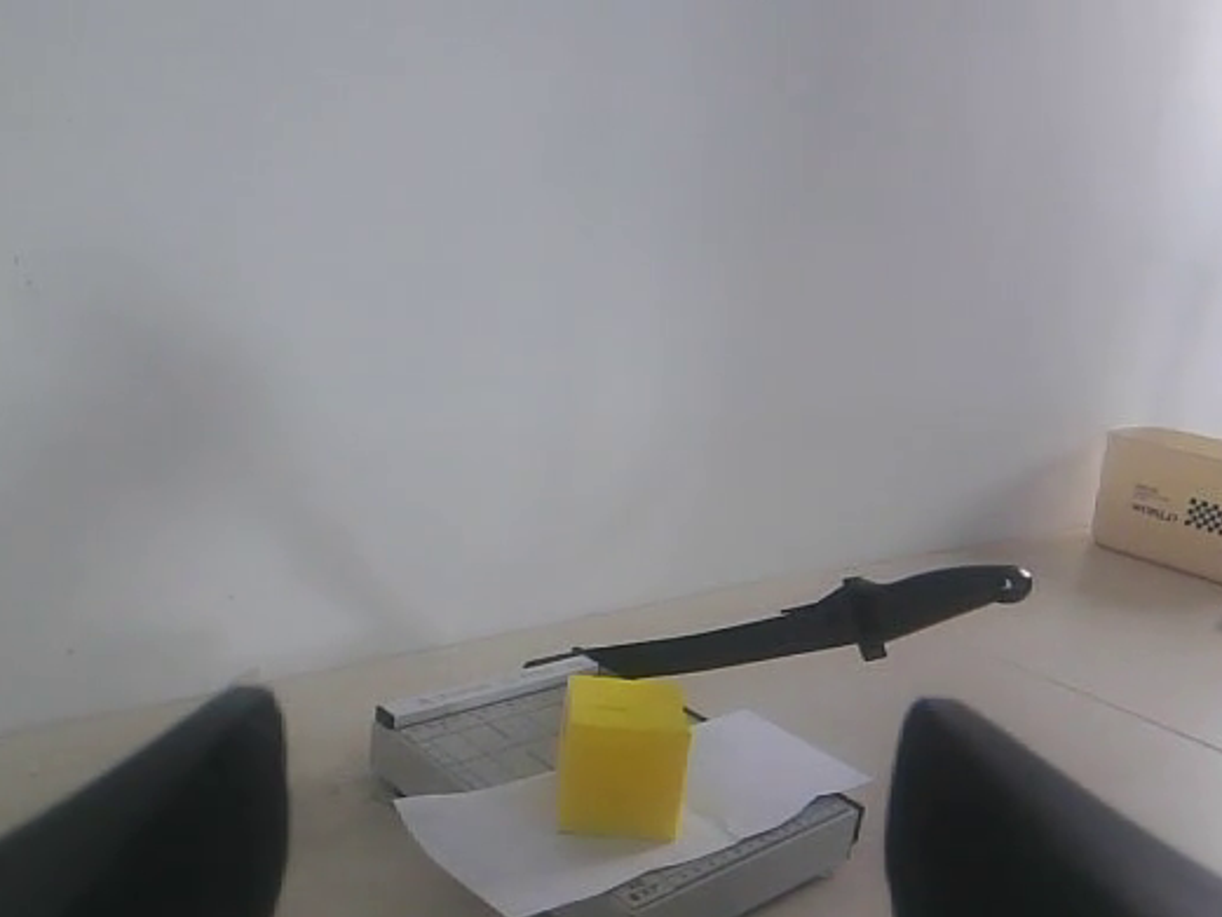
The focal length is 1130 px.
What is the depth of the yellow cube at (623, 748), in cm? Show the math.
Physical size ≈ 8.0 cm
Edge pixels: (616, 834), (630, 680)
Apparent size = sqrt((630 - 616)^2 + (834 - 680)^2) = 155 px
Distance from the camera = focal length * physical size / apparent size = 1130 * 8.0 / 155 = 58.3 cm
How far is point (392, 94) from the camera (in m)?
0.693
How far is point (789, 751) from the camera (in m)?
0.681
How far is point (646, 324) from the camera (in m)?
0.889
